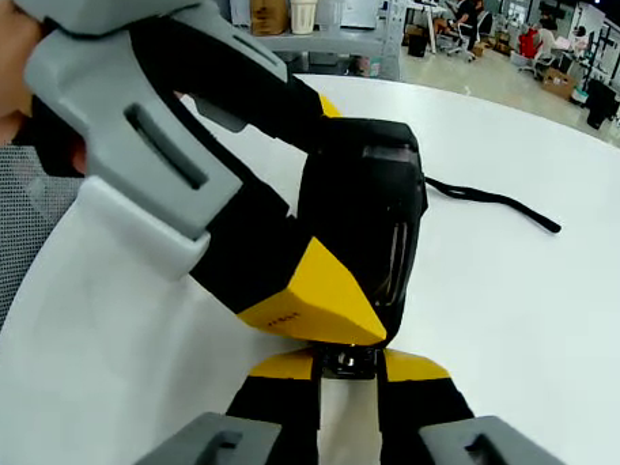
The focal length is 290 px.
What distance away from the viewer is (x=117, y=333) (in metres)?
0.13

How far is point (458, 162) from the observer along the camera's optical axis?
22.5 cm

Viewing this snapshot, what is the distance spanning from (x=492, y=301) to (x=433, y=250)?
49 mm

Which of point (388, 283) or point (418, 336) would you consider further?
point (418, 336)

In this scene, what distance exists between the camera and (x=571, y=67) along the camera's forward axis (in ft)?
7.85

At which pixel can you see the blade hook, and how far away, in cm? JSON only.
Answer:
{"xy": [350, 356], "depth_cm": 11.6}

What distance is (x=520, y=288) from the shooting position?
0.14 m

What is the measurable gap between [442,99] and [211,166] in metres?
0.36

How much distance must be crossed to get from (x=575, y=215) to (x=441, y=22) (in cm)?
430.9

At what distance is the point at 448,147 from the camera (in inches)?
9.50

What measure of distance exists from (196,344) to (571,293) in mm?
234

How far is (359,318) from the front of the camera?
0.277 ft

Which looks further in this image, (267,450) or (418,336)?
(418,336)

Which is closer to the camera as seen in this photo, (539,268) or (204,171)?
(204,171)

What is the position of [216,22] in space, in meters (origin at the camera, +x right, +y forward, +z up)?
(-0.045, 0.096, 0.089)

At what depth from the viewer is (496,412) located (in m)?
0.10

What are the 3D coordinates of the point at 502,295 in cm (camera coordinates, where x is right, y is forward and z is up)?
(11.2, 14.0, -4.0)

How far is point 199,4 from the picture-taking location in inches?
3.54
